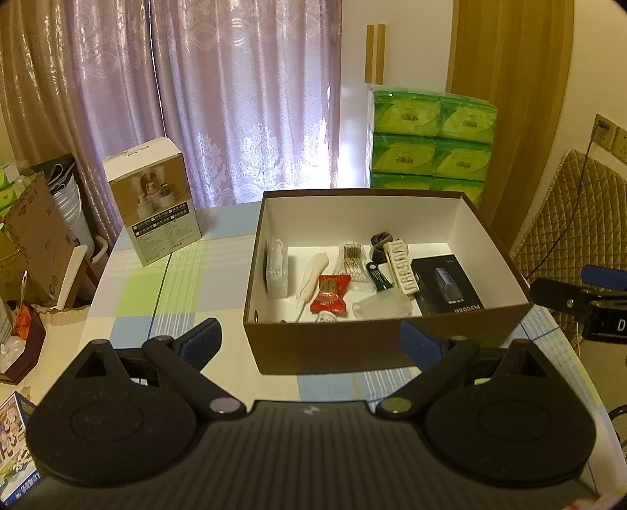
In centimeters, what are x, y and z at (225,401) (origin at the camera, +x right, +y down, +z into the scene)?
(-2.0, 3.6, 6.1)

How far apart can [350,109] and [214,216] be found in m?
0.95

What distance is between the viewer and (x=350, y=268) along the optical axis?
17.96 inches

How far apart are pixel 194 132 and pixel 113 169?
0.98m

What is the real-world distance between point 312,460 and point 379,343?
27.0cm

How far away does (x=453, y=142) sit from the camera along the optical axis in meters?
0.51

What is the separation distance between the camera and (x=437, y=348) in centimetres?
9.8

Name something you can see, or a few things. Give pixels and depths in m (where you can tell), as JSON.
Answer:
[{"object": "green tube", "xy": [378, 277], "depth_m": 0.445}, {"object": "white ribbed clip", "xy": [402, 267], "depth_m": 0.425}, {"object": "clear plastic case", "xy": [276, 267]}, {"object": "black shaver box", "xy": [447, 285], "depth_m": 0.393}, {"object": "quilted chair", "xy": [576, 220]}, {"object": "red snack packet", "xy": [331, 292], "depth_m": 0.414}]

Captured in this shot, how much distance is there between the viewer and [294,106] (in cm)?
126.1

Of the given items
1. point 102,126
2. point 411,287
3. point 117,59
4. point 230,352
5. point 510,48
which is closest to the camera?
point 230,352

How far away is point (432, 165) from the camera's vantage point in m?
0.54

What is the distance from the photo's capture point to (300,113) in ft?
4.22

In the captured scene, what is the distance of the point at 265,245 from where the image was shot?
44.1 centimetres

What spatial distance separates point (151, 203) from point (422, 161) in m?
0.51

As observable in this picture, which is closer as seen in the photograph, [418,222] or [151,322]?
[151,322]

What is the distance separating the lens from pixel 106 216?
4.270ft

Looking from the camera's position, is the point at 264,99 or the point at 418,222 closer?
the point at 418,222

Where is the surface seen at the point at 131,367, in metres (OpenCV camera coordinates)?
(-0.060, 0.039, 0.079)
